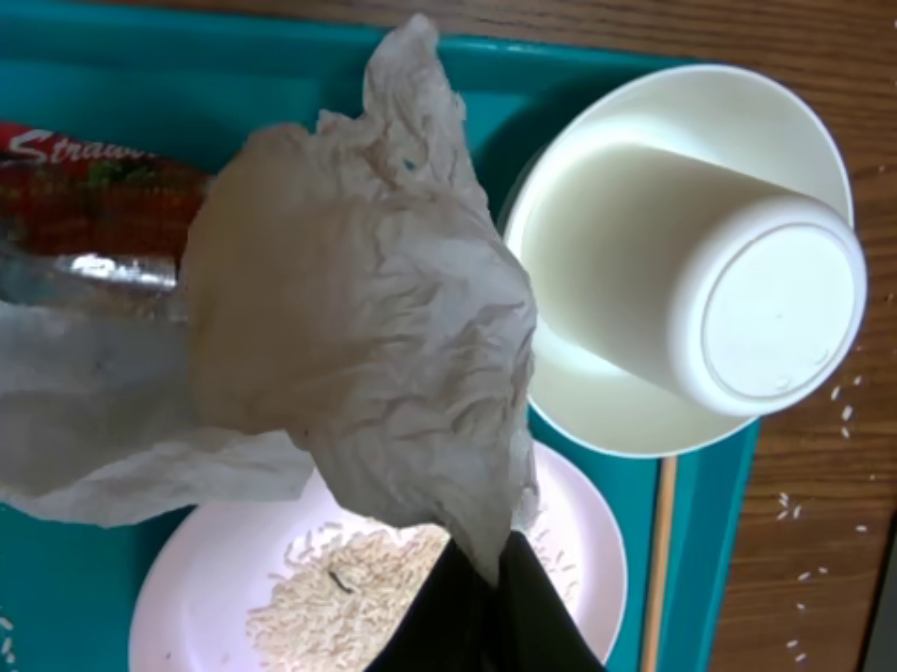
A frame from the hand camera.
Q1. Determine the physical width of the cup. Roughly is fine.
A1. Best guess: 6 centimeters.

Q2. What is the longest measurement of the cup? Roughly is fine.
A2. Roughly 9 centimeters.

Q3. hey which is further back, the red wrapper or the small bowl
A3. Probably the small bowl.

